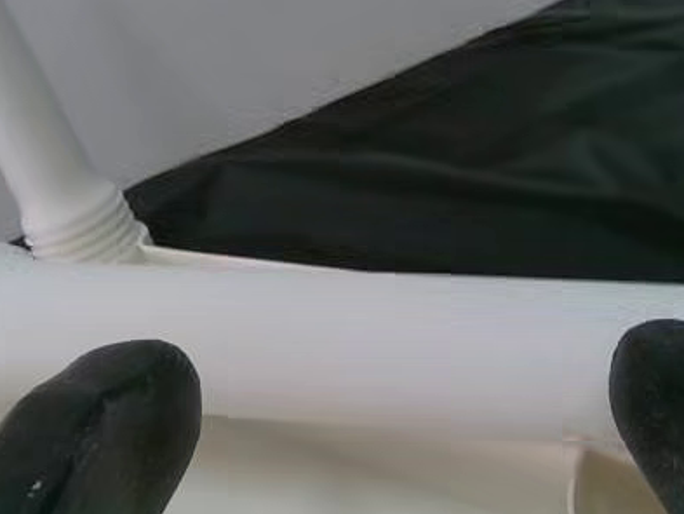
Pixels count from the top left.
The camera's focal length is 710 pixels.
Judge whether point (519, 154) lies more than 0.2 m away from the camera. yes
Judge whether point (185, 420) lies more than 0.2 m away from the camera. no
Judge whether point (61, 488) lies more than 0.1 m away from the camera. no
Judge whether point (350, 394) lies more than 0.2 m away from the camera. no
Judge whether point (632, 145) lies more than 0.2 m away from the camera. yes
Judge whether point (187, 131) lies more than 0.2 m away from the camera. yes
